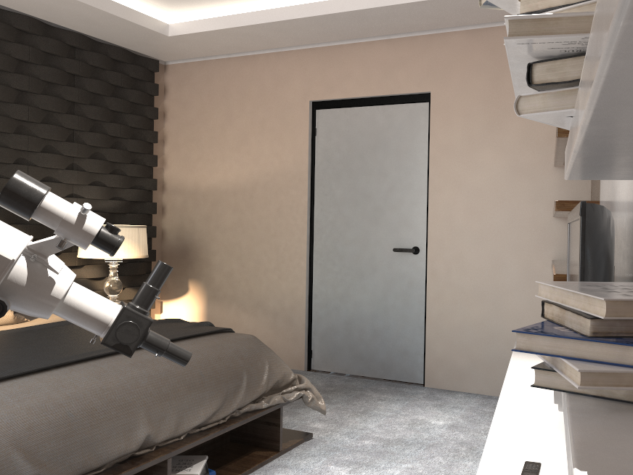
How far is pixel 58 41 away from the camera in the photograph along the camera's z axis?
15.3 ft

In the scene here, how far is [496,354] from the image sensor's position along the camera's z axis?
4.22 metres

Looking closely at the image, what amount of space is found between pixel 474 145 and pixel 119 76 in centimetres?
282

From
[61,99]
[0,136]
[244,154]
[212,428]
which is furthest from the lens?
[244,154]

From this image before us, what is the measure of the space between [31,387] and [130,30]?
10.6 ft

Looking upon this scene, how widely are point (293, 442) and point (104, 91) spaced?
10.3ft

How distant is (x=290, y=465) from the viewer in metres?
3.04

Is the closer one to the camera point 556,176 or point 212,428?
point 212,428

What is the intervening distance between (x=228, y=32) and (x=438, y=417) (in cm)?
301

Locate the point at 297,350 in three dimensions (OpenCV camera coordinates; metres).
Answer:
(-0.14, 0.88, 5.03)

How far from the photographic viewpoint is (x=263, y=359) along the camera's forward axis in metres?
3.17

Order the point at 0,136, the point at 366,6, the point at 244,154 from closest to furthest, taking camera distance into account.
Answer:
1. the point at 366,6
2. the point at 0,136
3. the point at 244,154

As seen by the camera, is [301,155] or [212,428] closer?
[212,428]

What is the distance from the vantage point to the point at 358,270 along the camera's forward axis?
4.81m

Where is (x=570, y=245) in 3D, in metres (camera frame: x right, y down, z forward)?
(0.85, 0.03, 2.07)

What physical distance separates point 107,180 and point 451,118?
2.68m

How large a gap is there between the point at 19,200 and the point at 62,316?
0.17 metres

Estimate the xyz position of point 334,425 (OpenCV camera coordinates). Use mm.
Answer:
(102, 1064, 3625)

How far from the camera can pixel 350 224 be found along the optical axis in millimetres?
4844

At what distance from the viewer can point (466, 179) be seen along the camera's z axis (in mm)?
4322

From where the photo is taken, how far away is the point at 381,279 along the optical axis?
4.71 meters

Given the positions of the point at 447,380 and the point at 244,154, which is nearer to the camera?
the point at 447,380

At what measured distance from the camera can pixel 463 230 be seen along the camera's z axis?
4336 mm
